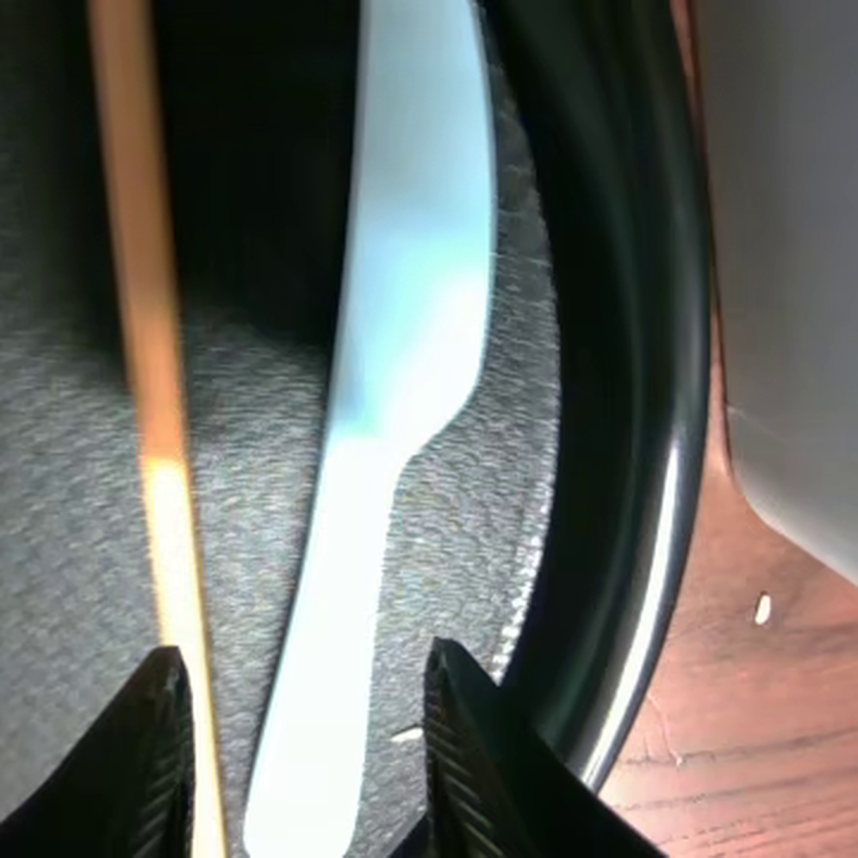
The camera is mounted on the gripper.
**Sideways move to line up with the thin wooden chopstick, please. Tell me briefly.**
Just about 2.8 cm to the left.

**Along the approach direction, how far is the thin wooden chopstick past the fingertips? Tell me briefly.**
The thin wooden chopstick: 4.8 cm.

**What up/down adjustment of the end effector, in its own frame, centers it on the thin wooden chopstick? Tell me briefly.**
Approximately 6.8 cm up.

